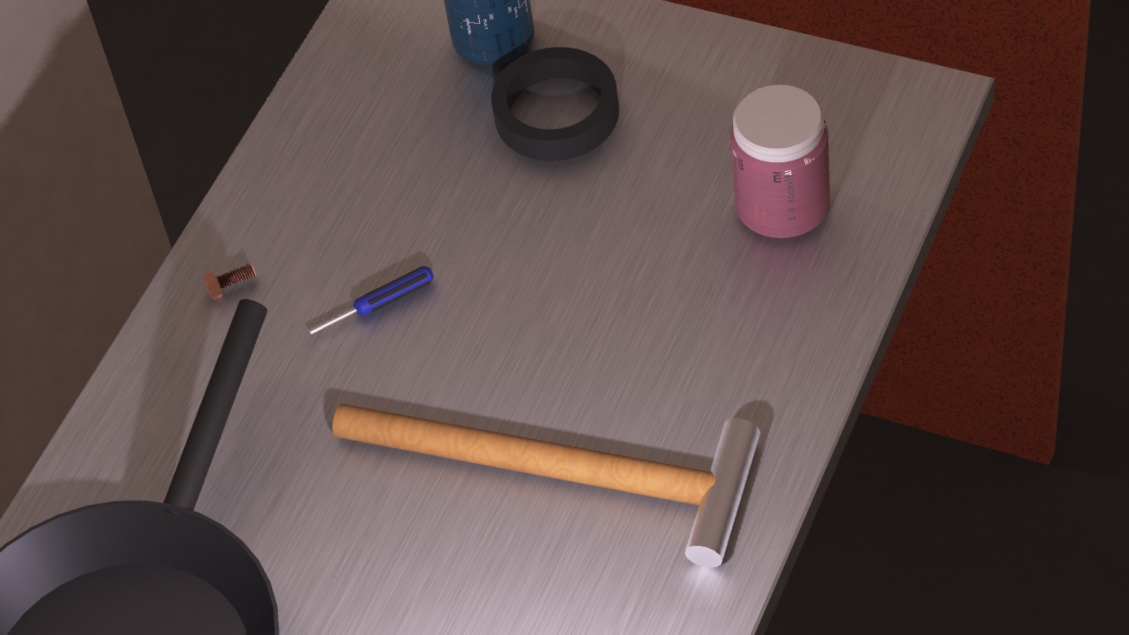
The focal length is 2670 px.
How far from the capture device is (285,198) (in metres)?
2.103

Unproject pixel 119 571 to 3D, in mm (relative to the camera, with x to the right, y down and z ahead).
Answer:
(-317, 181, 1898)

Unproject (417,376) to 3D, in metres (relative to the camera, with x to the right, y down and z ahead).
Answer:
(-0.109, 0.044, 1.983)

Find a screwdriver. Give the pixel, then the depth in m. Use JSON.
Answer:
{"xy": [385, 295], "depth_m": 2.016}

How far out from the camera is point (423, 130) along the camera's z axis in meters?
2.132

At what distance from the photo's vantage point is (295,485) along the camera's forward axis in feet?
6.344

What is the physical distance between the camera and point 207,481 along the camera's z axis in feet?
6.377

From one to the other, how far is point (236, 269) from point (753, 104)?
1.363 feet

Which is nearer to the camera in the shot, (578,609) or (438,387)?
(578,609)

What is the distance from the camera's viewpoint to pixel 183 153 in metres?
3.338

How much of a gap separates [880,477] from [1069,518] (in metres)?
0.209

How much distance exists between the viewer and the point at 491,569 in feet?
6.146

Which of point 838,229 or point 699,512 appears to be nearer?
point 699,512

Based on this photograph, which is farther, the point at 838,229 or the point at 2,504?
the point at 2,504

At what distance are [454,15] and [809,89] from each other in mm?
289

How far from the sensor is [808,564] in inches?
113.48

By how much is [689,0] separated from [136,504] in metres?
0.916

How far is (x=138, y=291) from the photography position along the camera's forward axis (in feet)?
9.195
